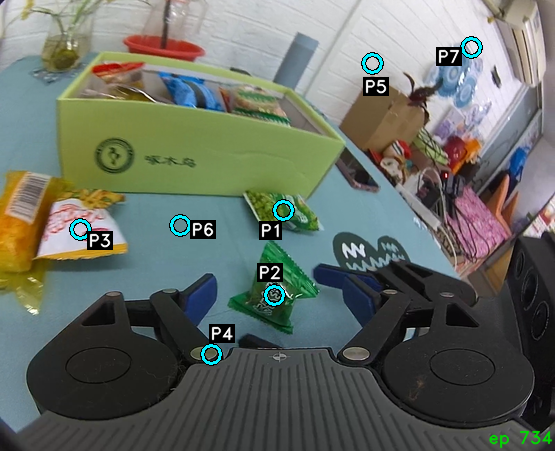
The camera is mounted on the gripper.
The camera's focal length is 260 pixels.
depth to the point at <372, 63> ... 76 cm.
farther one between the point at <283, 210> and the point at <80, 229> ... The point at <283, 210>.
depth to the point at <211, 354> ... 6 cm.
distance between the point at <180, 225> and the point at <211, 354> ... 17 cm.
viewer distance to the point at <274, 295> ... 17 cm.
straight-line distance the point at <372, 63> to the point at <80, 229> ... 95 cm.
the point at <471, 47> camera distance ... 80 cm.
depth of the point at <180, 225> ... 22 cm.
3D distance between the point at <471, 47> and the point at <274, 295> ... 143 cm.
